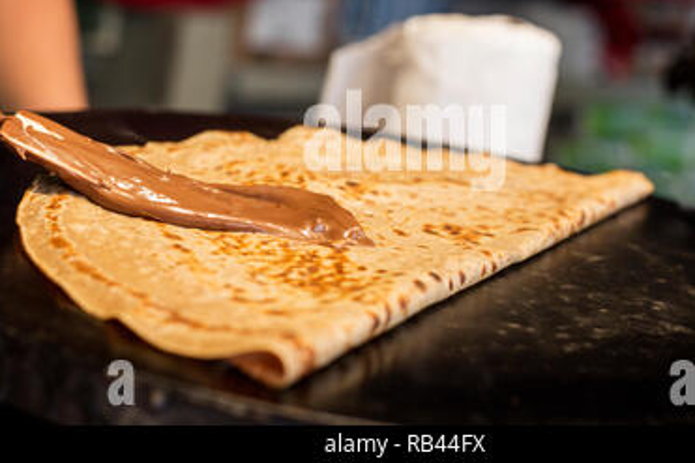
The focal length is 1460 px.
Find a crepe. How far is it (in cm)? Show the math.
Location: (304, 280)
Endpoints: (40, 268), (647, 190)
Apparent size = √((647 − 40)² + (268 − 190)²) = 612 px
True size ≈ 30.3 cm
Distance from the camera = focal length × true size ÷ apparent size = 1460 × 30.3 ÷ 612 = 72.3 cm
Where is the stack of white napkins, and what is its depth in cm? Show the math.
Location: (450, 81)
Endpoints: (326, 77), (553, 85)
Apparent size = √((553 − 326)² + (85 − 77)²) = 227 px
True size ≈ 17.8 cm
Distance from the camera = focal length × true size ÷ apparent size = 1460 × 17.8 ÷ 227 = 114.5 cm
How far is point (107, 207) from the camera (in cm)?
74.9
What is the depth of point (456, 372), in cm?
66.9
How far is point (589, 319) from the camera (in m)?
0.726
